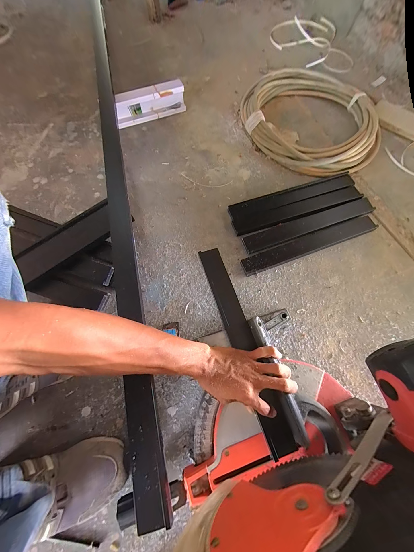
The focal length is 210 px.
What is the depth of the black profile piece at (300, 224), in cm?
58.4
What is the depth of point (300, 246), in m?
0.55
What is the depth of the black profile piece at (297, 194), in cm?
62.7
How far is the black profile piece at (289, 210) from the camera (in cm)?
60.5
